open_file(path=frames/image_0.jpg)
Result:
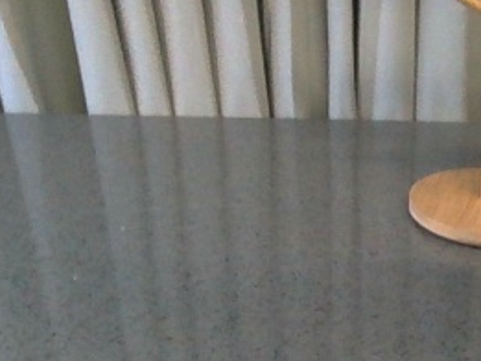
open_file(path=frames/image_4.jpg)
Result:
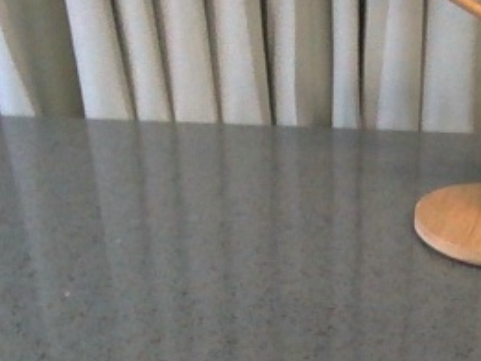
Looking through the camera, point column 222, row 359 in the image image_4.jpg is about 38 centimetres away.
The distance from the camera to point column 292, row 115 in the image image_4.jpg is 76 centimetres.
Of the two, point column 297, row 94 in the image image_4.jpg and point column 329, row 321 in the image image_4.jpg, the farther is point column 297, row 94 in the image image_4.jpg.
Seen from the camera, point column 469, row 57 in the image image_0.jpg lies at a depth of 73 centimetres.
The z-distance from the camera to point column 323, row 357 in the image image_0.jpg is 37 centimetres.
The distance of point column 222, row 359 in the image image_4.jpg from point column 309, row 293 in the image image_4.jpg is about 8 centimetres.
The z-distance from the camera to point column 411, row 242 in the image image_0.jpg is 50 centimetres.
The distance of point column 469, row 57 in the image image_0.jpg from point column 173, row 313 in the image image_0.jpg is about 45 centimetres.
